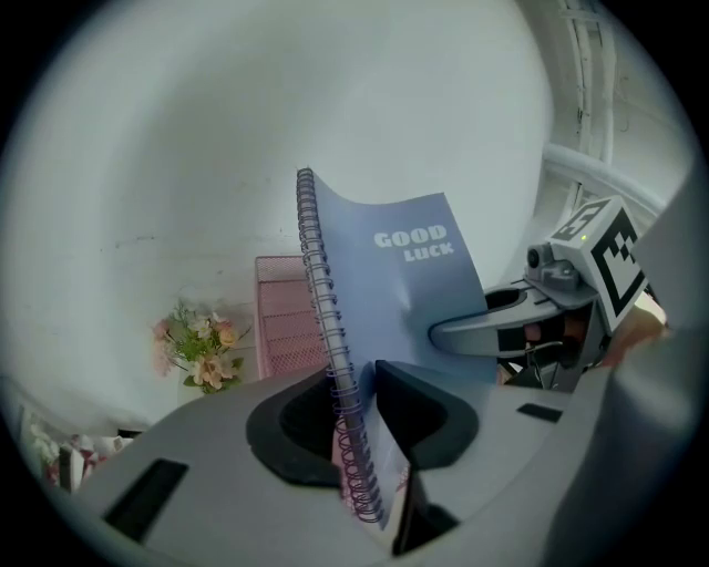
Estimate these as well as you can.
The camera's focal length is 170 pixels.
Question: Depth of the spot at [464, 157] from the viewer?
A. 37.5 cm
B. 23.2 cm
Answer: A. 37.5 cm

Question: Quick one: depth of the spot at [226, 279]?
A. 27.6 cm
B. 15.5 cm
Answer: A. 27.6 cm

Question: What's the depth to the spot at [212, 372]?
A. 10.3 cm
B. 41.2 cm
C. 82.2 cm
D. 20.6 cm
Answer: D. 20.6 cm

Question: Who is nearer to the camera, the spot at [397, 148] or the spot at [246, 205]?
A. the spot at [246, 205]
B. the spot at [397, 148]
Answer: A. the spot at [246, 205]

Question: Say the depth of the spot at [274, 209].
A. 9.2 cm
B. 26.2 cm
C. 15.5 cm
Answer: B. 26.2 cm

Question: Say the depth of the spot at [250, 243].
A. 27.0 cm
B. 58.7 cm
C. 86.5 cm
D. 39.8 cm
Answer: A. 27.0 cm

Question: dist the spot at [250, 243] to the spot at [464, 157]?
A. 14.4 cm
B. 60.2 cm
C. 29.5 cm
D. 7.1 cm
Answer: B. 60.2 cm

